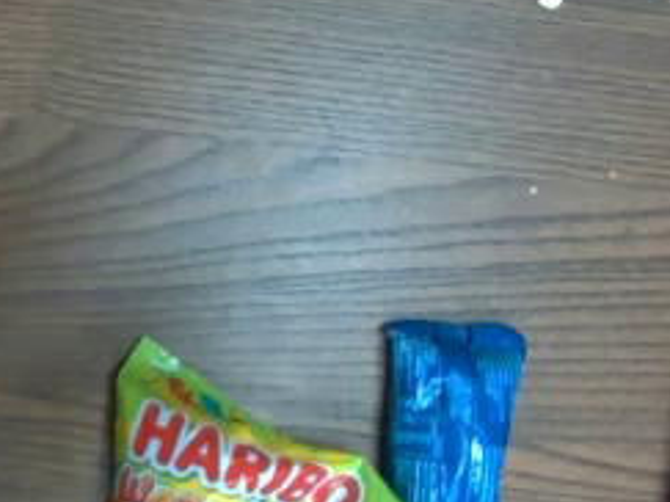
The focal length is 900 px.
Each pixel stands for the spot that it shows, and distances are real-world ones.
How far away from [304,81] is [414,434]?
0.539 feet

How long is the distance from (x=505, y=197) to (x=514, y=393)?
0.295 feet

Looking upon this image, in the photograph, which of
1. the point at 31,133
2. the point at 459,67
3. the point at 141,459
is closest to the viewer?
the point at 141,459

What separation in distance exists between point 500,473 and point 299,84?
192mm

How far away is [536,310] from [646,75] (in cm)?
12.0

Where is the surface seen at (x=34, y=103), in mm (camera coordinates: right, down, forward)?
(-135, -67, 388)

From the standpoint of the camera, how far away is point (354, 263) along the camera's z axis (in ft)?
1.373

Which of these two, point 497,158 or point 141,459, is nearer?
point 141,459

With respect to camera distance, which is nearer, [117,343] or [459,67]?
[117,343]

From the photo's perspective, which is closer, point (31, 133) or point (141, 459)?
point (141, 459)

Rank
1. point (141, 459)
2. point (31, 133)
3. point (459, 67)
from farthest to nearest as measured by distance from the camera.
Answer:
1. point (459, 67)
2. point (31, 133)
3. point (141, 459)

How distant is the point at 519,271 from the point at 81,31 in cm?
22.9

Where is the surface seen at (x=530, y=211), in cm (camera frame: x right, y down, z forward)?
(8.7, -1.8, 43.6)

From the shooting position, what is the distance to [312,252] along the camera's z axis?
0.414m

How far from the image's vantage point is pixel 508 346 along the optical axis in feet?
1.367

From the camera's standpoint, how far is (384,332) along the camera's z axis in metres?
0.420

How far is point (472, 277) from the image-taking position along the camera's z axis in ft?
1.411

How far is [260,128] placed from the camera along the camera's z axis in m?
0.410

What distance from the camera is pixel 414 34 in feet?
1.395

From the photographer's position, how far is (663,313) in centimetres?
44.9

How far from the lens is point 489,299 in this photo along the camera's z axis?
1.417ft

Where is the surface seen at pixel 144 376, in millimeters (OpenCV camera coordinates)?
(-84, 55, 386)

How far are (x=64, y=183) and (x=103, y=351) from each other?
0.078 meters
